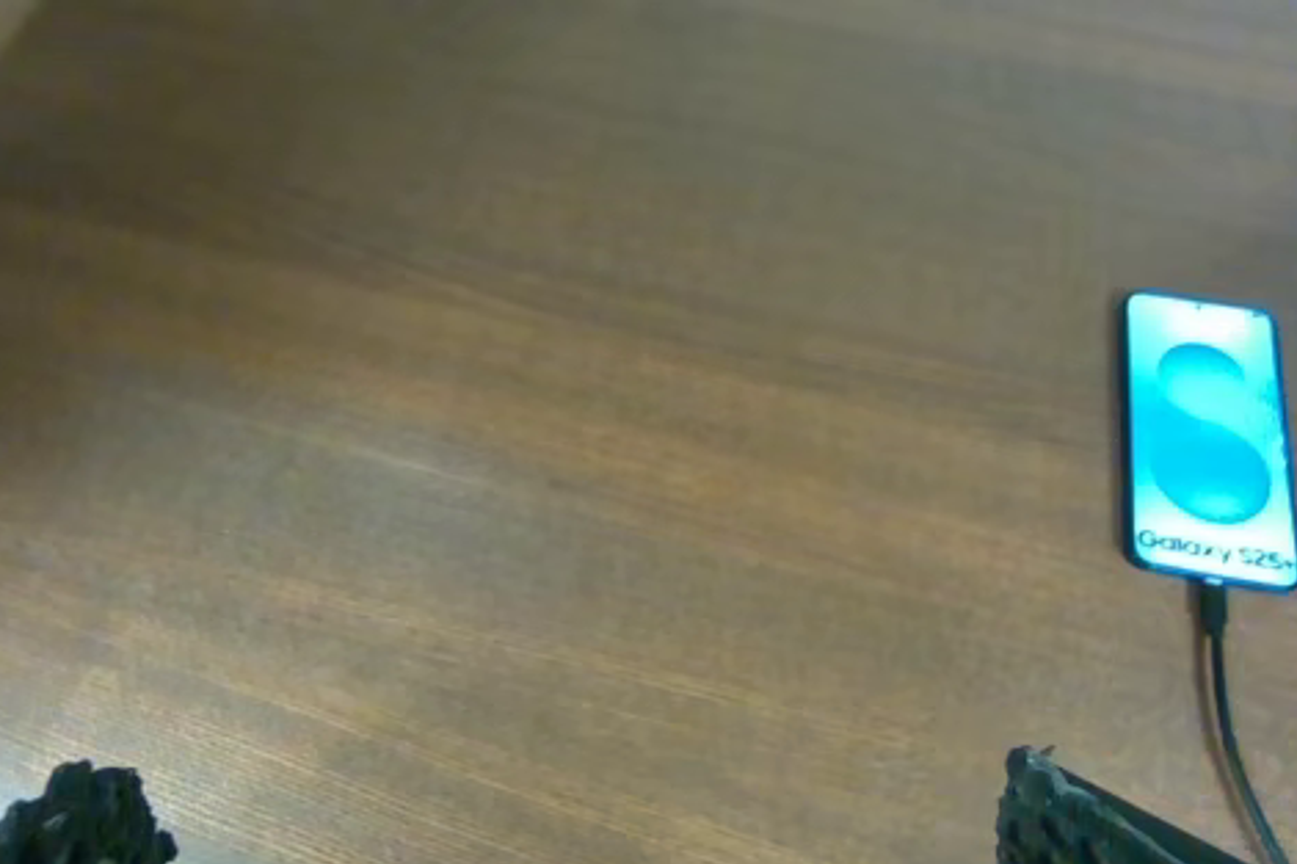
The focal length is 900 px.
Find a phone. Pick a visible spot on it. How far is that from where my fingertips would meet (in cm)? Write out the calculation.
Where the fingertips would meet: at (574, 816), depth ≈ 9.5 cm
Phone: at (1210, 451), depth ≈ 43.4 cm
Ahead = object depth - fingertip depth = 43.4 - 9.5 = 33.9 cm
Right of the fingertips ≈ 30.7 cm
Down from the fingertips ≈ -5.7 cm
Total distance = √(ahead² + right² + down²) = √(33.9² + 30.7² + (-5.7)²) = 46.1 cm
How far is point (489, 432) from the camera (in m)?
0.451
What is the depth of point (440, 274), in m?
0.492
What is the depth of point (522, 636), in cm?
40.9
